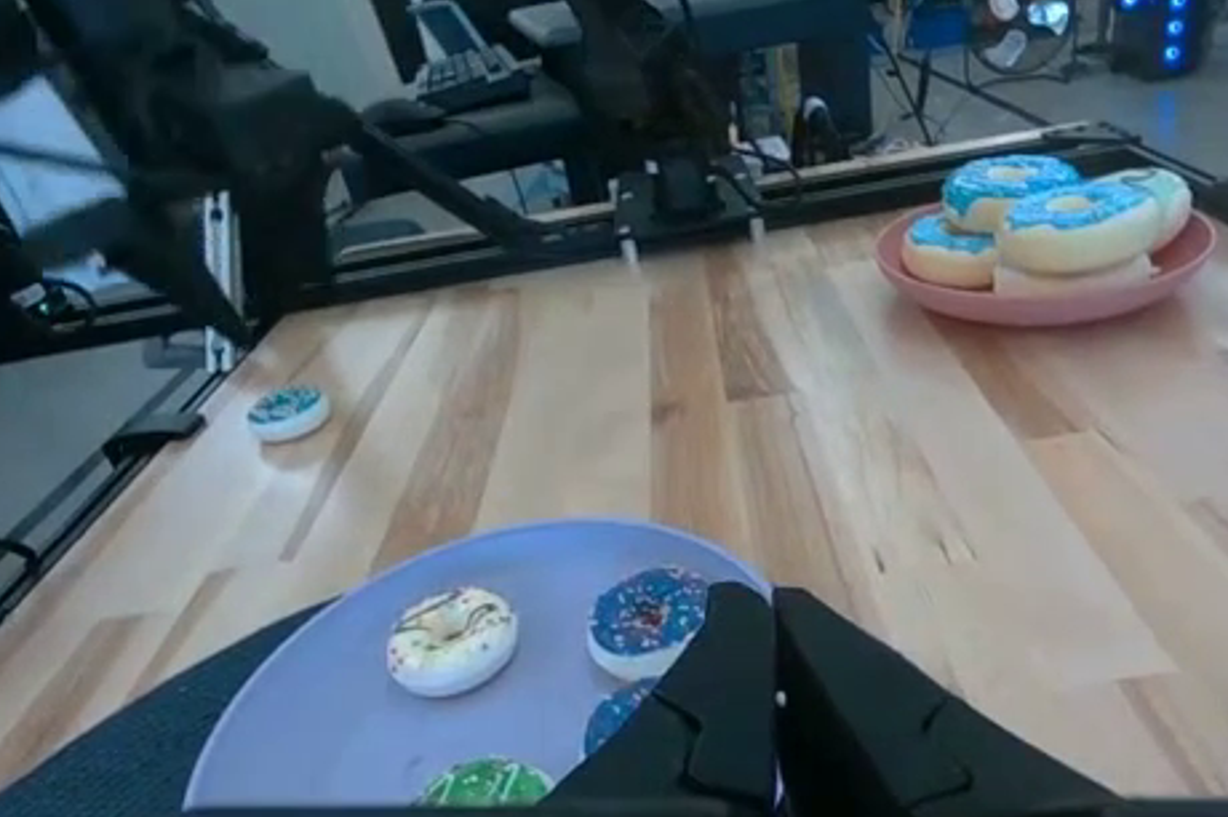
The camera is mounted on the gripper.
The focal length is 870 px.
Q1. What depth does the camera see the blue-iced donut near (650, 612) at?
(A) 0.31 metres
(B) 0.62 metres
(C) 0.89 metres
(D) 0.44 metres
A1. A

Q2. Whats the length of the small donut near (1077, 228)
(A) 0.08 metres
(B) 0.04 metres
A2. A

